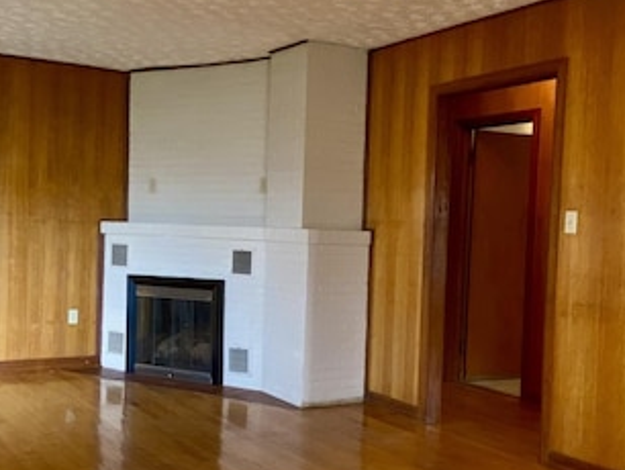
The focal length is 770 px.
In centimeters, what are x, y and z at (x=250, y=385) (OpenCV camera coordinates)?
(-44, 107, 542)

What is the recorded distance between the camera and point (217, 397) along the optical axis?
5293 mm

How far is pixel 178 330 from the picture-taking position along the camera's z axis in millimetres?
5832

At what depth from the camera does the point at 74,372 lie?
5984 mm

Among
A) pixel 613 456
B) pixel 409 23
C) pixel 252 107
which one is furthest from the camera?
pixel 252 107

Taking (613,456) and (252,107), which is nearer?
(613,456)

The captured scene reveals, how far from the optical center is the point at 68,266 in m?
6.19

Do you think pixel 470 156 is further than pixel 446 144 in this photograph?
Yes

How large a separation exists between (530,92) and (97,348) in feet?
12.9

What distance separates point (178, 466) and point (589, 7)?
9.99 feet

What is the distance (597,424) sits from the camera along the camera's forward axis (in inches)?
148

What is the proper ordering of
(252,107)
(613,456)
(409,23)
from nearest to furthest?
(613,456) < (409,23) < (252,107)

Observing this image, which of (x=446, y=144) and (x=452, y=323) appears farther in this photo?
(x=452, y=323)

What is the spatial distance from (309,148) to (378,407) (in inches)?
70.8

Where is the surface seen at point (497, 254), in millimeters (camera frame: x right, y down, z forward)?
(1513, 163, 6328)

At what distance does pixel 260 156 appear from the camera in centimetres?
568

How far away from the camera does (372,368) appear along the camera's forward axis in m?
5.26

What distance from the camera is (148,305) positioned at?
597cm

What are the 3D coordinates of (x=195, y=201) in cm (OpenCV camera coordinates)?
(-92, -26, 605)

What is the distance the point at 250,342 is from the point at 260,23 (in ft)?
7.09

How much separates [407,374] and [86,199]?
302 cm

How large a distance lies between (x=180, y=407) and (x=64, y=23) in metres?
2.54

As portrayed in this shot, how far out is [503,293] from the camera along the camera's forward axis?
6.39 meters
